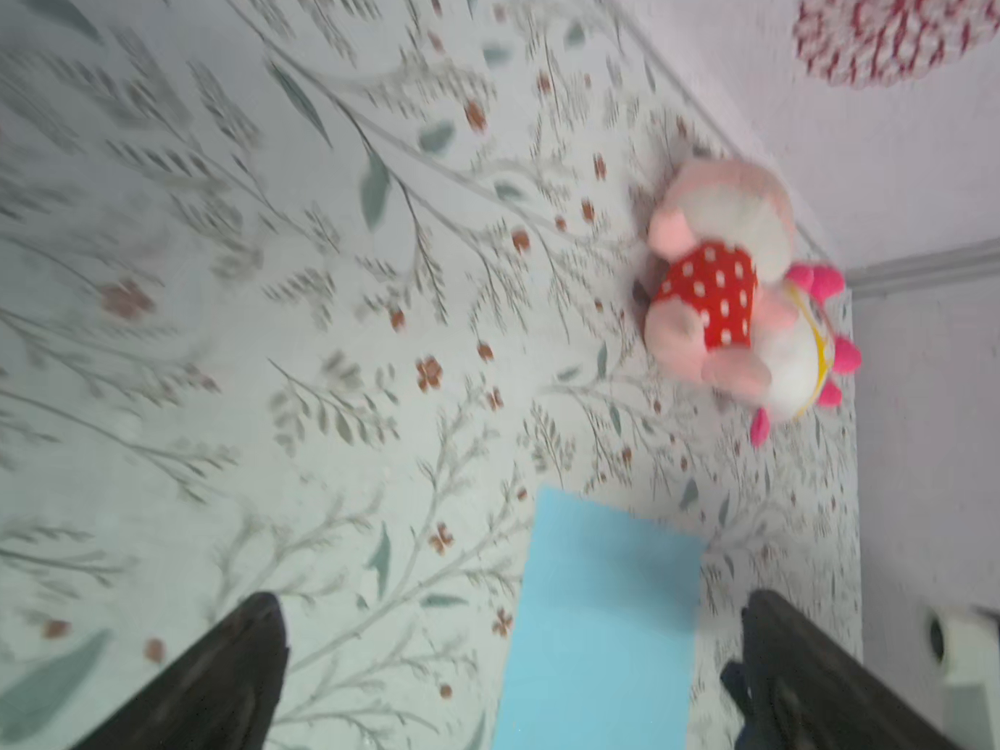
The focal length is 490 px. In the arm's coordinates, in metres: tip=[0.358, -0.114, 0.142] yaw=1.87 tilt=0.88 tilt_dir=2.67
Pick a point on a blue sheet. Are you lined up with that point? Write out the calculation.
Blue sheet: at (600, 666)
Going straight down, the gripper lands at: (287, 507)
Gap right in the picture: about 0.195 m
Gap up in the picture: about -0.118 m
Picture right, in the arm's axes = (cos(yaw), sin(yaw)) = (cos(1.87), sin(1.87)) = (-0.295, 0.956)
Picture up, in the arm's axes = (-sin(yaw), cos(yaw)) = (-0.956, -0.295)
Move = gap right * picture right + gap up * picture up = 0.195 * (-0.295, 0.956) + (-0.118) * (-0.956, -0.295) = (0.055, 0.221) m
Target = tip + move = (0.358, -0.114) + (0.055, 0.221) = (0.413, 0.107) m
Distance to move = sqrt(0.055^2 + 0.221^2) = 0.228 m
Lined up (within 0.02 m)? 0.228 >= 0.02, so no
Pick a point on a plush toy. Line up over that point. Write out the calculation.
Plush toy: at (740, 337)
Going straight down, the gripper lands at: (287, 507)
Gap right in the picture: about 0.289 m
Gap up in the picture: about 0.085 m
Picture right, in the arm's axes = (cos(yaw), sin(yaw)) = (cos(1.87), sin(1.87)) = (-0.295, 0.956)
Picture up, in the arm's axes = (-sin(yaw), cos(yaw)) = (-0.956, -0.295)
Move = gap right * picture right + gap up * picture up = 0.289 * (-0.295, 0.956) + 0.085 * (-0.956, -0.295) = (-0.167, 0.251) m
Target = tip + move = (0.358, -0.114) + (-0.167, 0.251) = (0.191, 0.137) m
Distance to move = sqrt((-0.167)^2 + 0.251^2) = 0.301 m
Lined up to begin with (within 0.02 m)? 0.301 >= 0.02, so no
